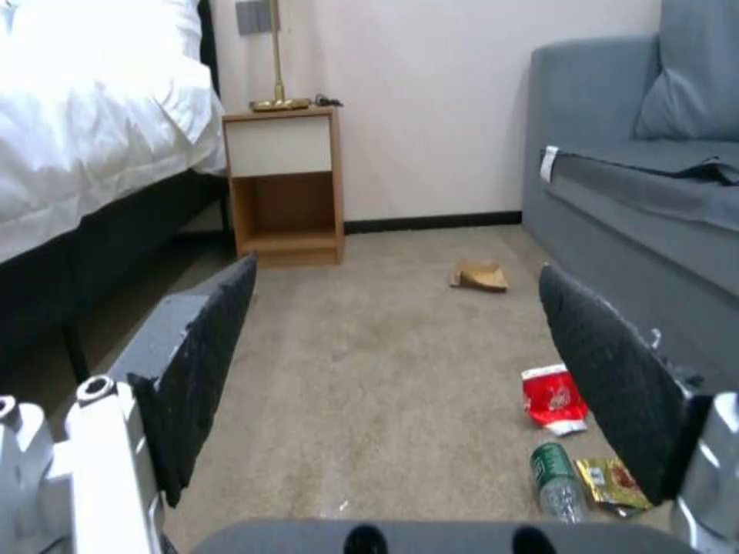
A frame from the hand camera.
| distance from camera to pixel (105,219) | 84 centimeters. |
| pixel (273,182) z distance from camera | 165 centimeters. |
| pixel (119,500) to pixel (273,182) dist | 167 centimeters. |
